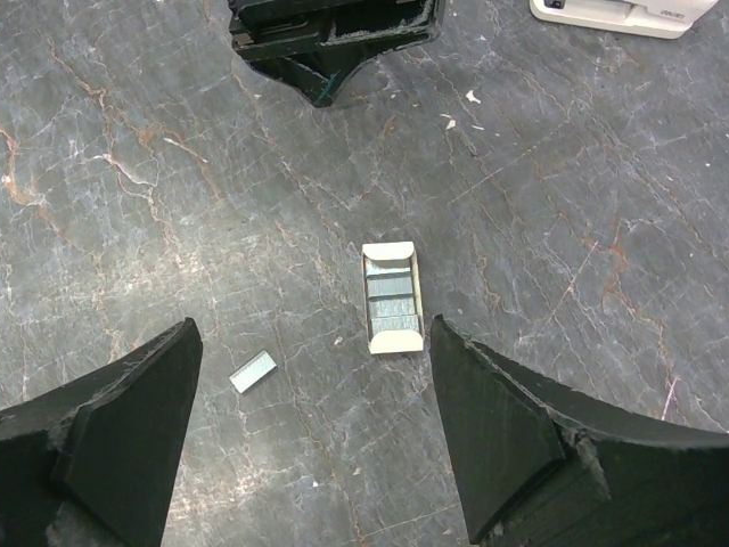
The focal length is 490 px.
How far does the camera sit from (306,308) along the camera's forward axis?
291 mm

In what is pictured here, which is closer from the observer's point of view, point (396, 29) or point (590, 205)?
point (396, 29)

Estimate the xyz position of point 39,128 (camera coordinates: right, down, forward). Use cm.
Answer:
(-21.3, -9.5, 30.2)

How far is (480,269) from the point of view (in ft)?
1.00

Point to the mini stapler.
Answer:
(611, 11)

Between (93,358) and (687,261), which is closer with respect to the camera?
(93,358)

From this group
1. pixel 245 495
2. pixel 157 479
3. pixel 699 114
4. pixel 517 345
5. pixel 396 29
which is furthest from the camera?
pixel 699 114

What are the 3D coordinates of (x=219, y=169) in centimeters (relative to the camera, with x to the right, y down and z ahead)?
(-9.3, -6.6, 30.6)

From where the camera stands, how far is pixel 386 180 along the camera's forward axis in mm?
314

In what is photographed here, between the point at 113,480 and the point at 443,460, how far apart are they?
225mm

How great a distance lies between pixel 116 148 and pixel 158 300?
105mm

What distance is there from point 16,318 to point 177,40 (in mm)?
209

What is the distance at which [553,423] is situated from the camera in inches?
2.99

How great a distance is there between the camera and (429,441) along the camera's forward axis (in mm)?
280

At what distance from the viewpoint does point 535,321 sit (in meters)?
0.30

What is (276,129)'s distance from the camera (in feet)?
1.04

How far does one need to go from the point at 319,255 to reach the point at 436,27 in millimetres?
140

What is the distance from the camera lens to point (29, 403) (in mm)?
81
